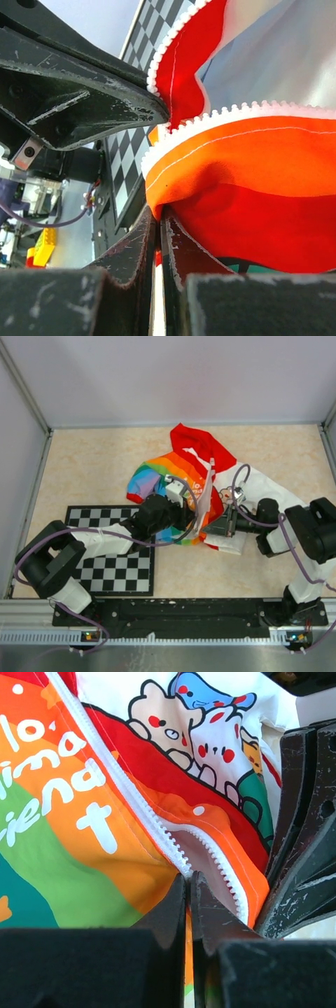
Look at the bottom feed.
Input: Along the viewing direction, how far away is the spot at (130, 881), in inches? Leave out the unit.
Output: 8.5
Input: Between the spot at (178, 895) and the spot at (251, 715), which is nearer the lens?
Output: spot at (178, 895)
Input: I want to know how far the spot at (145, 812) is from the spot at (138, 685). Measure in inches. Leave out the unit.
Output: 6.4
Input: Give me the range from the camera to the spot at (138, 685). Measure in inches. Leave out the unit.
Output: 10.8
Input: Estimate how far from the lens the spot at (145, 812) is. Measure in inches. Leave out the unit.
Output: 6.7
